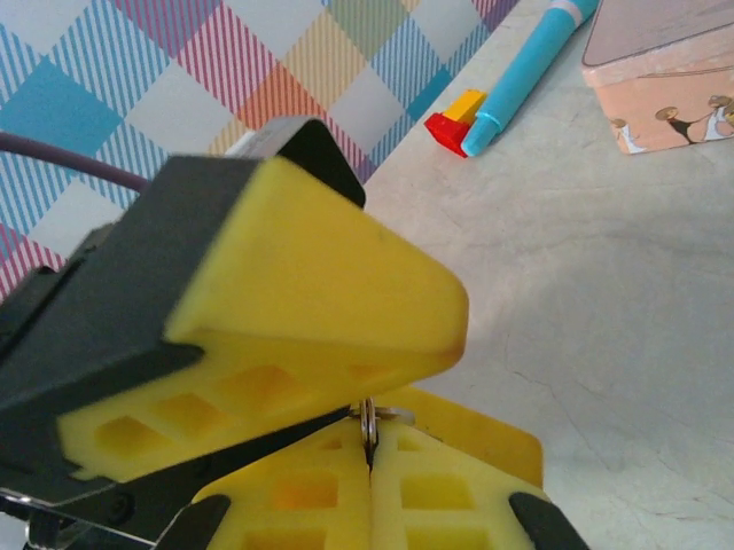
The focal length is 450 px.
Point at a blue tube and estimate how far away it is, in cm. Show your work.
Location: (485, 132)
Edge pixels: (513, 62), (537, 80)
Size in the image = sqrt((537 - 513)^2 + (80 - 62)^2) = 30 px
True size: about 3.1 cm
Distance = focal length * true size / size in the image = 450 * 3.1 / 30 = 46.5 cm
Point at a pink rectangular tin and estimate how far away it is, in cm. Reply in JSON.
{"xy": [658, 56], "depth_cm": 26.8}
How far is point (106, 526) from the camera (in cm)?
9.4
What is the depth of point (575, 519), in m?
0.24
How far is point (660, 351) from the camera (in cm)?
25.7
